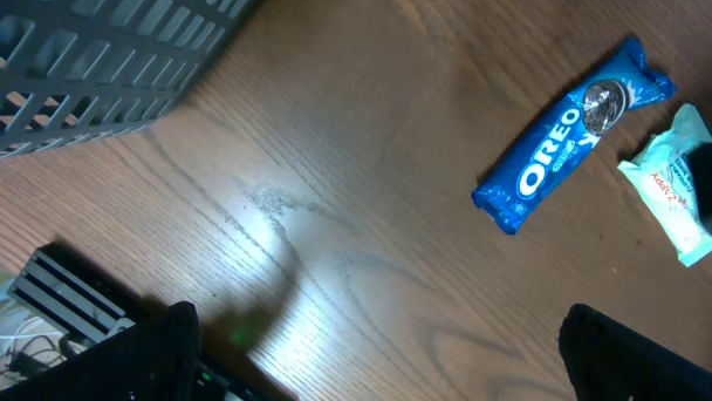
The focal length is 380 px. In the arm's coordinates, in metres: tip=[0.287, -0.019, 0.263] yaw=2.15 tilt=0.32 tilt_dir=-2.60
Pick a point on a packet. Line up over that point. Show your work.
Packet: at (623, 86)
Where the gripper would land: (372, 186)
Error right in the picture ≈ 0.213 m
Error up in the picture ≈ 0.092 m
Picture right, in the arm's axes = (cos(yaw), sin(yaw)) = (cos(2.15), sin(2.15)) = (-0.547, 0.837)
Picture up, in the arm's axes = (-sin(yaw), cos(yaw)) = (-0.837, -0.547)
Move = error right × picture right + error up × picture up = 0.213 × (-0.547, 0.837) + 0.092 × (-0.837, -0.547) = (-0.194, 0.128) m
New position = tip + move = (0.287, -0.019) + (-0.194, 0.128) = (0.093, 0.109) m
Distance to move = √((-0.194)² + 0.128²) = 0.232 m
Lined up to begin with (within 0.02 m)? 0.232 ≥ 0.02, so no
